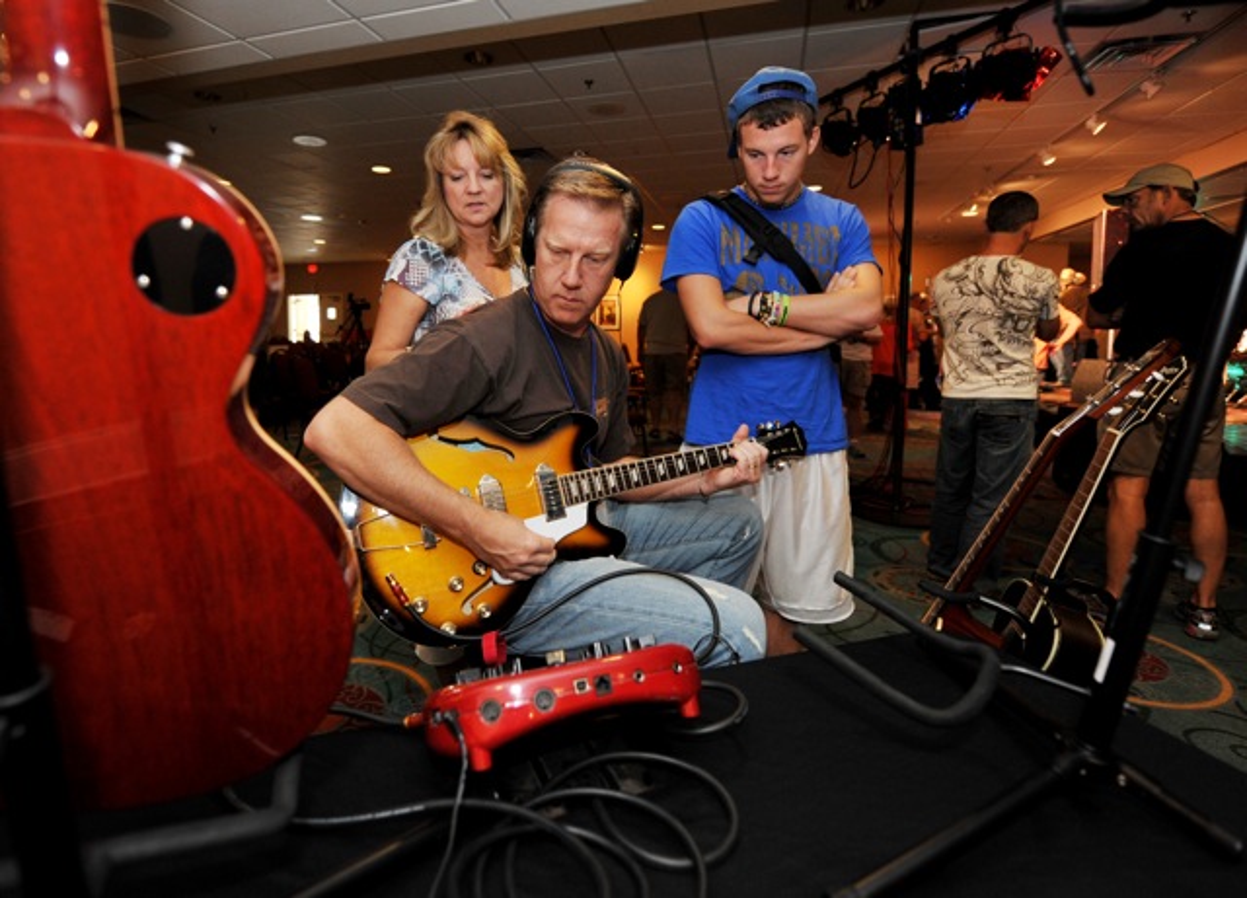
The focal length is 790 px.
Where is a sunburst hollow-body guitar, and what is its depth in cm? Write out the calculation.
Location: (525, 491)
Edge pixels: (369, 581), (793, 425)
Size in pixels = √((793 - 369)² + (581 - 425)²) = 452 px
Actual size ≈ 89.3 cm
Distance = focal length · actual size / size in pixels = 790 · 89.3 / 452 = 156.1 cm
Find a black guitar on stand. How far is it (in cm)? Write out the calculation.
Location: (1049, 602)
Edge pixels: (1033, 661), (1177, 357)
Size in pixels = √((1177 - 1033)² + (661 - 357)²) = 336 px
Actual size ≈ 85.1 cm
Distance = focal length · actual size / size in pixels = 790 · 85.1 / 336 = 200.1 cm
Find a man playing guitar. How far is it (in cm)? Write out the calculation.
Location: (532, 392)
Edge pixels: (482, 310), (704, 665)
Size in pixels = √((704 - 482)² + (665 - 310)²) = 419 px
Actual size ≈ 80.9 cm
Distance = focal length · actual size / size in pixels = 790 · 80.9 / 419 = 152.5 cm
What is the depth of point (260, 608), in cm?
74.1
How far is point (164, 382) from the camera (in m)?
0.695
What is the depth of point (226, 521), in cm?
72.6
